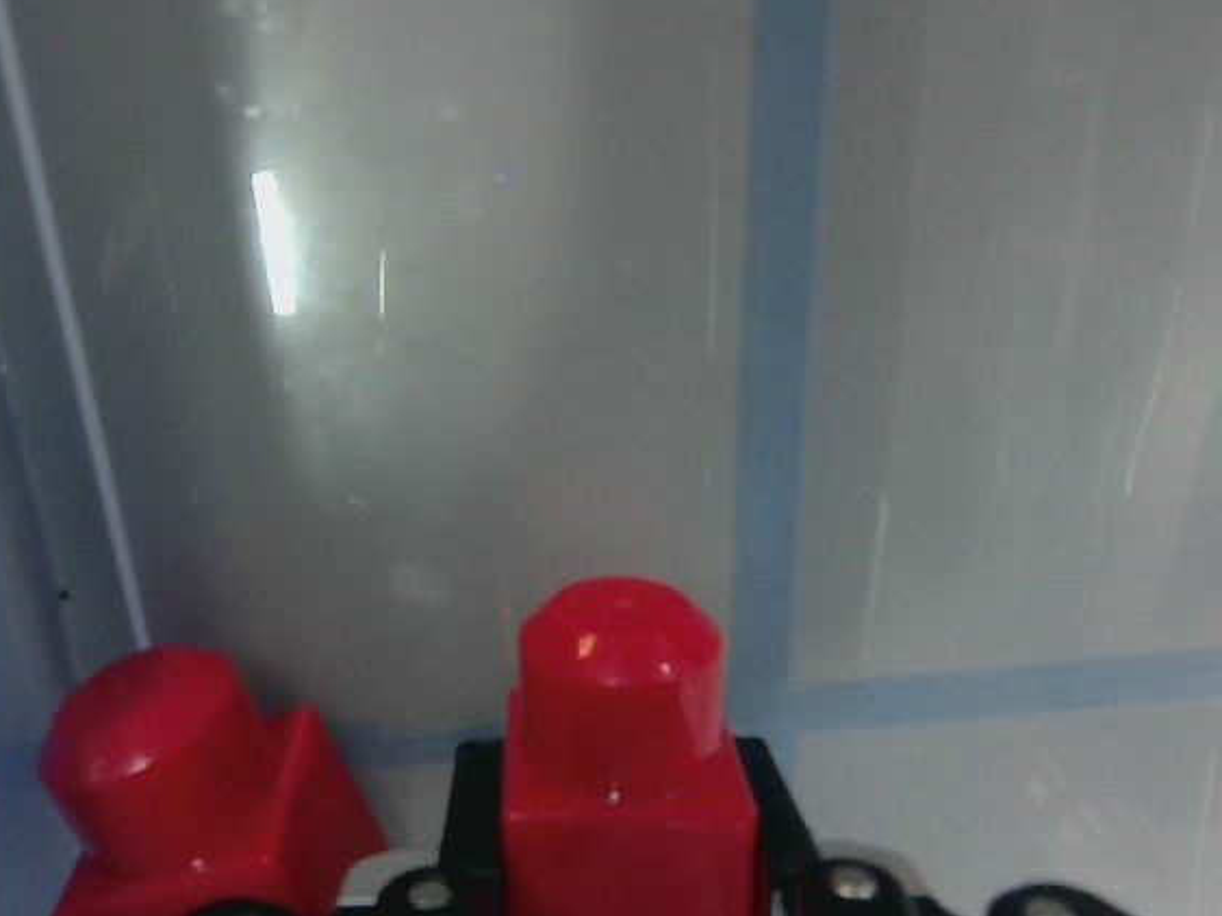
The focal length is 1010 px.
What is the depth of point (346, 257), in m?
0.14
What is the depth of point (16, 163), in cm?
12.9
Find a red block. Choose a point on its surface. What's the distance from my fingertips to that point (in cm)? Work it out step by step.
Where the fingertips would meet: at (611, 799), depth ≈ 16.0 cm
Red block: at (630, 815), depth ≈ 11.9 cm
Ahead = object depth - fingertip depth = 11.9 - 16.0 = -4.1 cm
Right of the fingertips ≈ -0.1 cm
Down from the fingertips ≈ -1.3 cm
Distance = √(ahead² + right² + down²) = √((-4.1)² + (-0.1)² + (-1.3)²) = 4.3 cm
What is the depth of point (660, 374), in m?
0.15
